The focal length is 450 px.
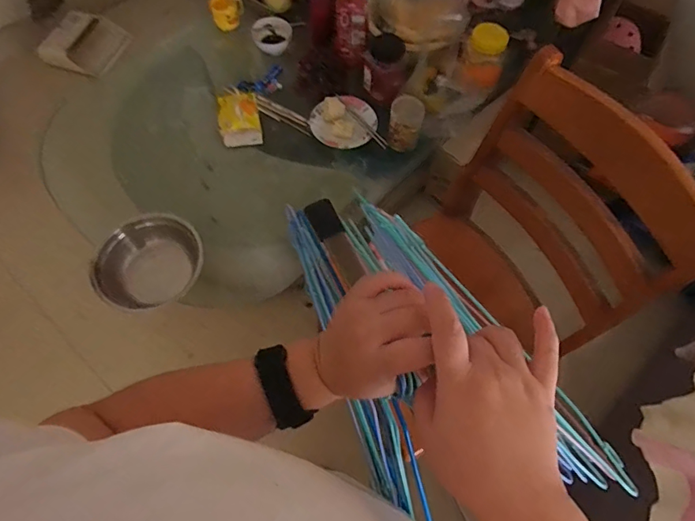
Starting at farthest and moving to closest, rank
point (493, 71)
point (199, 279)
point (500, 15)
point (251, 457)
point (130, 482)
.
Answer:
point (500, 15)
point (493, 71)
point (199, 279)
point (251, 457)
point (130, 482)

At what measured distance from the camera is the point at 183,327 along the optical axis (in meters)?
1.02

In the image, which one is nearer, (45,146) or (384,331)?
(384,331)

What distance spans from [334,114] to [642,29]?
93.9 cm

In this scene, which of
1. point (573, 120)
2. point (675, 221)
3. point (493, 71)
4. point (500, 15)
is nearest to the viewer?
point (675, 221)

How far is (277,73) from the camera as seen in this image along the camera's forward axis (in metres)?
1.32

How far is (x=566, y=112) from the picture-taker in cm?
70.4

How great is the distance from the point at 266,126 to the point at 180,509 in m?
1.11

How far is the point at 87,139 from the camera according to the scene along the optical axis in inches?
50.87

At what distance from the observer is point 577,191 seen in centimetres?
75.3

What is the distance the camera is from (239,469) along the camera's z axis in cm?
25.3

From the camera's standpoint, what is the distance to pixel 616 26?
1.30 meters

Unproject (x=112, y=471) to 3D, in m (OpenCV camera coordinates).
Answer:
(-0.114, 0.103, 0.226)

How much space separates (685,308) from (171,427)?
62.89 inches

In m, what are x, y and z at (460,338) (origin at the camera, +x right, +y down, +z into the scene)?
(0.074, 0.051, 0.290)

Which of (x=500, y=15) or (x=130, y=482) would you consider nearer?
(x=130, y=482)

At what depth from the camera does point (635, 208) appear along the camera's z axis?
0.67m

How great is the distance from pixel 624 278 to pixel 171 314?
892 millimetres

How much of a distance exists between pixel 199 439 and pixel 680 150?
1.50 m

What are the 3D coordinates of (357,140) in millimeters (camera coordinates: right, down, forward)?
(29, -321, 1203)

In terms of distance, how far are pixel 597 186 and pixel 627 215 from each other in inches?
2.64

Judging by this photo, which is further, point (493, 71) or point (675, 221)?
point (493, 71)

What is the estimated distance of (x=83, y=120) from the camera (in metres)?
1.28
